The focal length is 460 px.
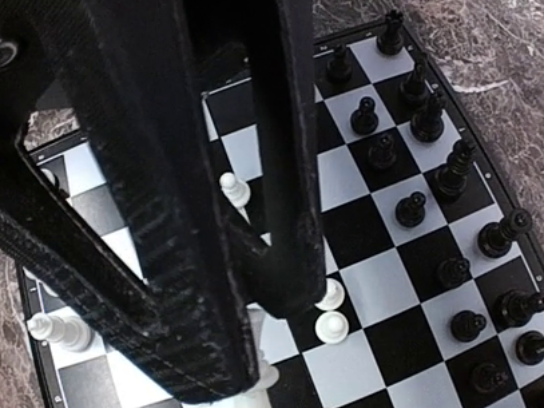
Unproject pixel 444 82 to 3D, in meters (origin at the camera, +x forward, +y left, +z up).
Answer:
(0.260, -0.105, 0.074)

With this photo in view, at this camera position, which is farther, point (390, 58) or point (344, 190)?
point (390, 58)

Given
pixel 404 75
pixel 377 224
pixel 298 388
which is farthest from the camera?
pixel 404 75

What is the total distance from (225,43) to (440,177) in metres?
0.168

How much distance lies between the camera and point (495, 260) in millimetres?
220

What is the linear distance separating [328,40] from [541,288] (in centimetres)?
19.4

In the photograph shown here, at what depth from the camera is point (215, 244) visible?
0.063 metres

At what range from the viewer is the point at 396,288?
220 millimetres

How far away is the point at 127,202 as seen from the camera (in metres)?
0.060

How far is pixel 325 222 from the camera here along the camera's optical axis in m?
0.235

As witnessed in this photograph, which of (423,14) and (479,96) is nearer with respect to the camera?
(479,96)

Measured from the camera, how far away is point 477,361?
8.02 inches

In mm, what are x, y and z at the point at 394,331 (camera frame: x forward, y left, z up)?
(213, -60, -62)

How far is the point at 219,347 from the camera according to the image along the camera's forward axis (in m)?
0.067

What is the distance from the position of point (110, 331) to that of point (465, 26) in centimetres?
31.5

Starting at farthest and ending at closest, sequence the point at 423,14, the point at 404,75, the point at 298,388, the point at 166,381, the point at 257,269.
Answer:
the point at 423,14 > the point at 404,75 > the point at 298,388 > the point at 257,269 > the point at 166,381

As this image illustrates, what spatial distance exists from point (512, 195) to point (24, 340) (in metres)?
0.296

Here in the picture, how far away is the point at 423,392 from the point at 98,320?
0.179 metres

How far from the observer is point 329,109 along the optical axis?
0.849 feet

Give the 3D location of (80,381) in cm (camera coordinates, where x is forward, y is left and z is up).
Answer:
(21.5, 10.0, -9.4)

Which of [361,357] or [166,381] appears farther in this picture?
[361,357]

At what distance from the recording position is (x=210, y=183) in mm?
62
